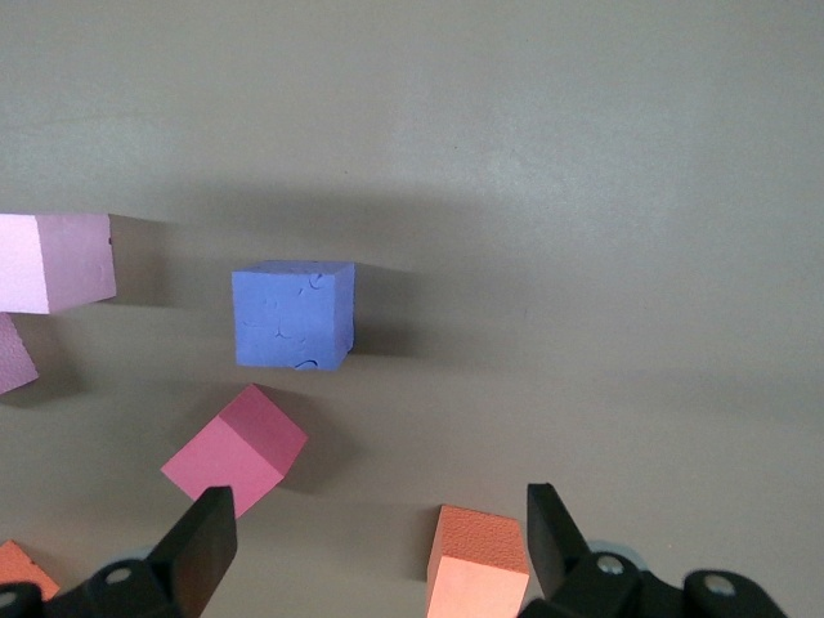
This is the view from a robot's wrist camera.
Question: How much further along its pointing direction must the tool tip go to reach the level of the purple-blue block at (292, 305)?
Answer: ~0.138 metres

Question: How far the fingers are from the orange block at (479, 572)?
Answer: ~0.205 metres

Question: What move in the plane normal to the approach direction makes the tool tip face the purple-blue block at (292, 305) head-on?
Answer: Left 0.060 metres, up 0.047 metres

Question: The purple block at (18, 372): nearer than 0.22 metres to the end effector's fingertips? Answer yes or no.
Answer: No

Question: Is the pink block at (250, 444) less than 0.3 metres away from the gripper tips or not? Answer yes or no.
Answer: Yes

